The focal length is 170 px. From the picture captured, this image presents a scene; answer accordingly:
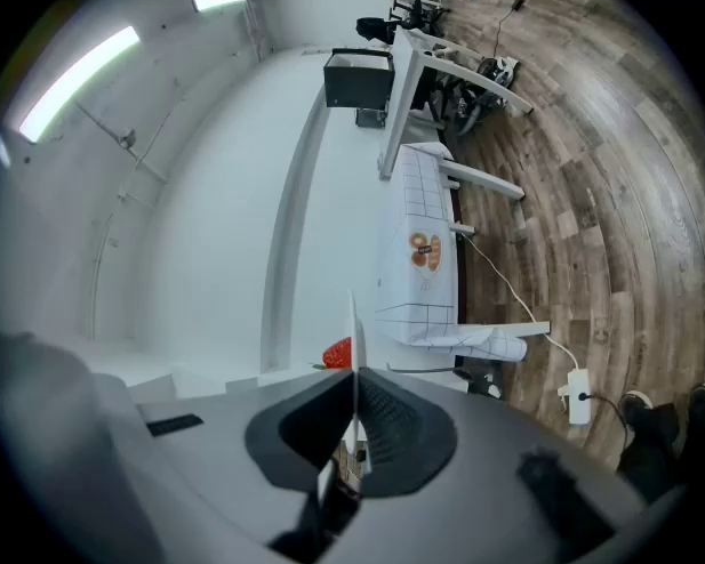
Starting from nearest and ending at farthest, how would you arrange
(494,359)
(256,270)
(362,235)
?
(494,359) < (256,270) < (362,235)

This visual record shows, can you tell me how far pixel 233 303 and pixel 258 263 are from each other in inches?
12.17

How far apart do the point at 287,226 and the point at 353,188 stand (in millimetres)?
586

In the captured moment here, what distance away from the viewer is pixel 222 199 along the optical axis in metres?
1.090

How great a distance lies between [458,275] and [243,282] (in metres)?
1.521

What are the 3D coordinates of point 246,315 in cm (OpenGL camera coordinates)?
(-66.7, -21.1, -97.4)

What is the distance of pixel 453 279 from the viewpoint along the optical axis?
0.475 m

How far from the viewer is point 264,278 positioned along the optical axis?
1008 millimetres

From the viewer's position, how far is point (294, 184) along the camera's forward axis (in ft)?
4.055

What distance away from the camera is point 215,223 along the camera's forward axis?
106.1cm

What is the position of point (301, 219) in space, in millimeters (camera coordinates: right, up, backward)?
(-380, 459, -1202)

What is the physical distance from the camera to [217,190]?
110.3 cm

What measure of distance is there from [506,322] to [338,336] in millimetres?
1026

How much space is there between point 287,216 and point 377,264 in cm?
76.2

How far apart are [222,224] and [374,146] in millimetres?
1431

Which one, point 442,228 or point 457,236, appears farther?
point 457,236

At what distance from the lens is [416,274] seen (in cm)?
47.5

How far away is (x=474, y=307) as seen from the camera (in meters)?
1.045

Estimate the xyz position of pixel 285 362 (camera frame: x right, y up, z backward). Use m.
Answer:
(-0.461, -0.550, -1.072)

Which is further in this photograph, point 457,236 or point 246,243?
point 457,236

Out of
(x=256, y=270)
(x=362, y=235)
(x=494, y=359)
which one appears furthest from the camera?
(x=362, y=235)

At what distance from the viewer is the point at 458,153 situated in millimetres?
1177
